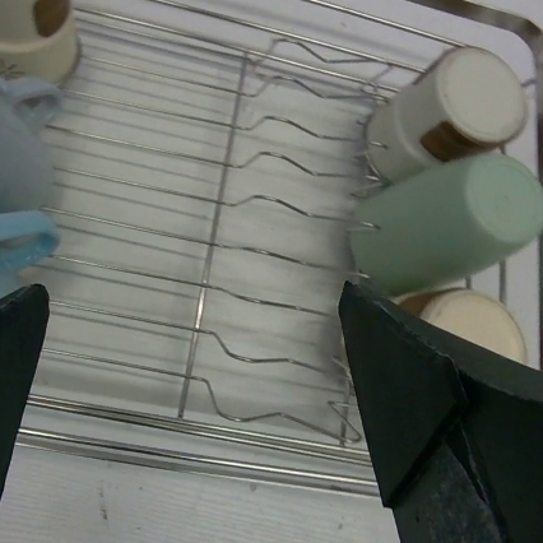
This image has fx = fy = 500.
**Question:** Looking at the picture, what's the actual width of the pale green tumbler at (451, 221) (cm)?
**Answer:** 6.4

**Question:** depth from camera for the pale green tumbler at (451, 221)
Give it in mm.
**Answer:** 266

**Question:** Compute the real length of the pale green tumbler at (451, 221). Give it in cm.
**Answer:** 11.9

